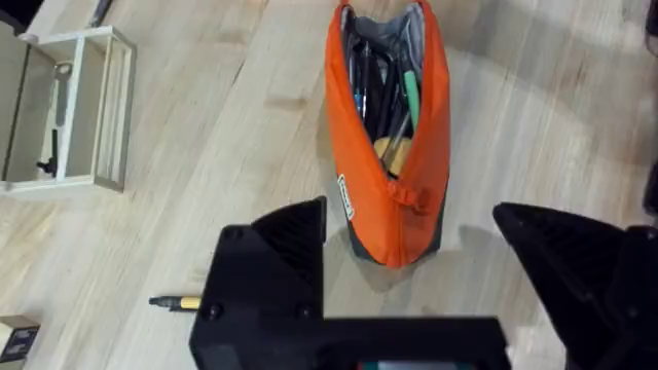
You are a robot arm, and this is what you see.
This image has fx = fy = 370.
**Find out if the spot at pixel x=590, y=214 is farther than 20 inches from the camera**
No.

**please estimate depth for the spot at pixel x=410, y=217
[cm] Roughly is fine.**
27 centimetres.

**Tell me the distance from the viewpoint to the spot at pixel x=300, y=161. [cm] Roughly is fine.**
Around 38 centimetres.

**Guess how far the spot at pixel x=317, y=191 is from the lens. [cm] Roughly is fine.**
37 centimetres or so.

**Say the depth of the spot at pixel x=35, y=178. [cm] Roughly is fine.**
Approximately 42 centimetres.

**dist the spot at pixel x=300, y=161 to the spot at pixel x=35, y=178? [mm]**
Looks like 300 millimetres.

